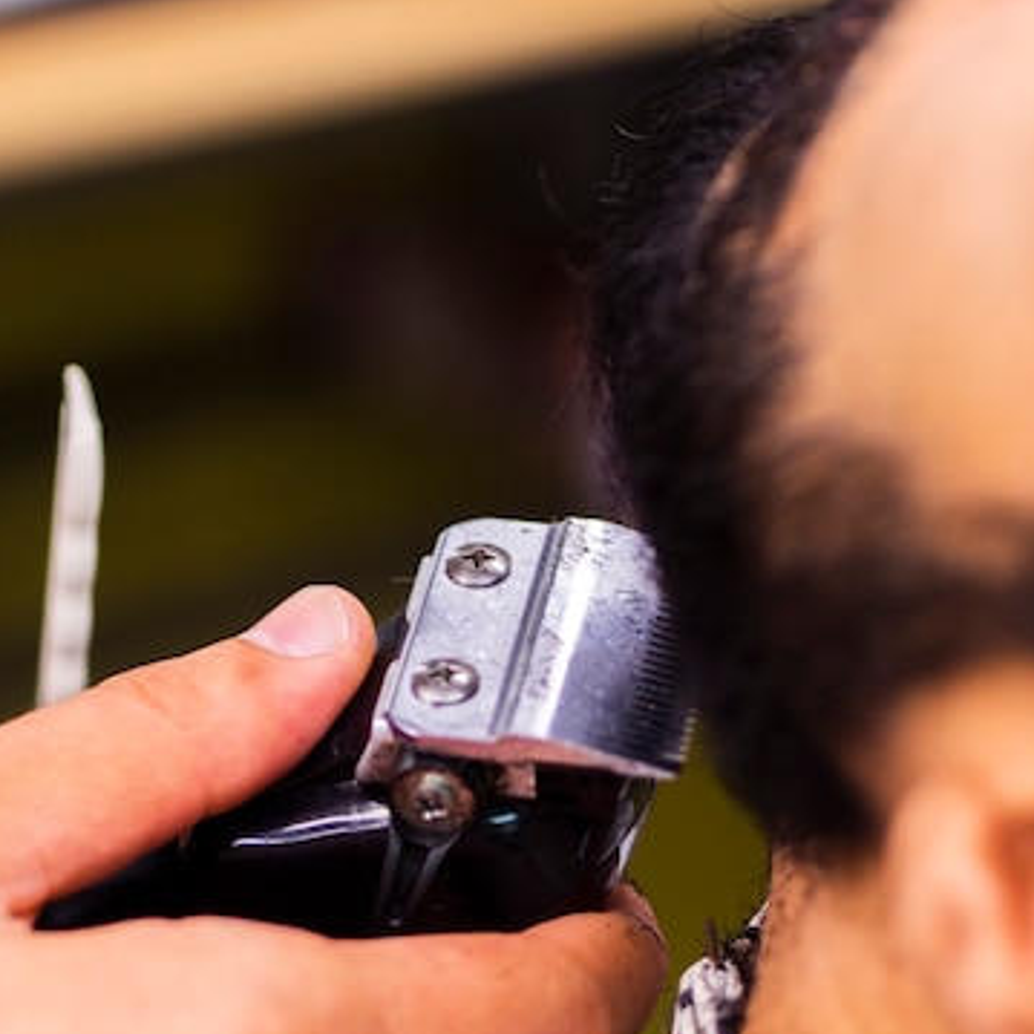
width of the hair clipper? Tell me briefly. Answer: About 5.3 cm, judging by the image.
